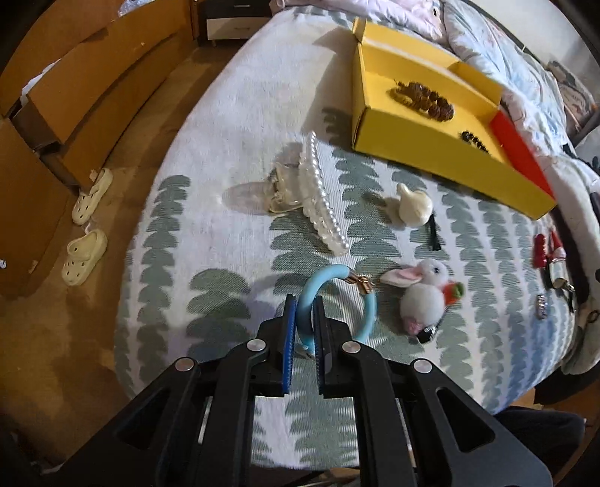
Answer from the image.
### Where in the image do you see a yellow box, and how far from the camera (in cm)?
(426, 149), 19.4 cm

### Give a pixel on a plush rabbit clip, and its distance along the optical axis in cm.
(421, 295), 14.6 cm

